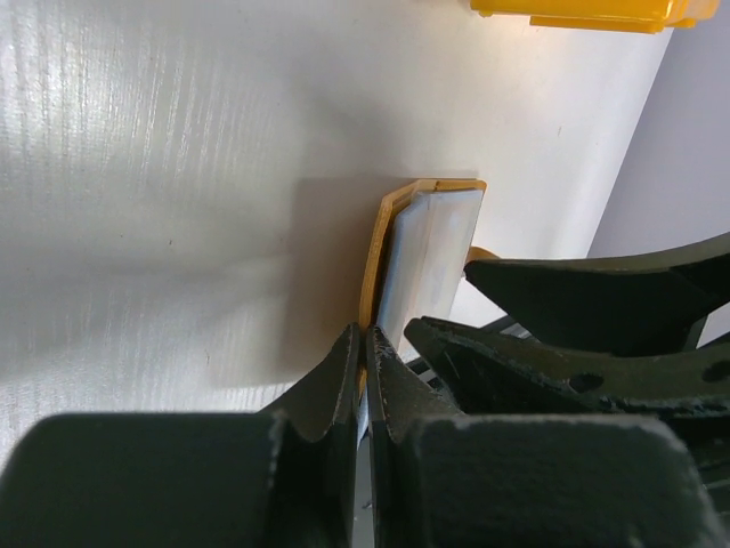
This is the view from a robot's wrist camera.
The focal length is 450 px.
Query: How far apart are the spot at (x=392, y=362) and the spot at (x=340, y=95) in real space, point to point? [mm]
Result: ~98 millimeters
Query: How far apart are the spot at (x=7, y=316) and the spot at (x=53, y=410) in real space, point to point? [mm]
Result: ~30 millimeters
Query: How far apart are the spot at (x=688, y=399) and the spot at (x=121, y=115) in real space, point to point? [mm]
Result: ~148 millimeters
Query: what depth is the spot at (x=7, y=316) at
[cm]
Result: ~9.6 centimeters
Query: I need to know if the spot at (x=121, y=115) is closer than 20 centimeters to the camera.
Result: yep
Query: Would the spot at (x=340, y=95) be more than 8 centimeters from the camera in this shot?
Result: yep
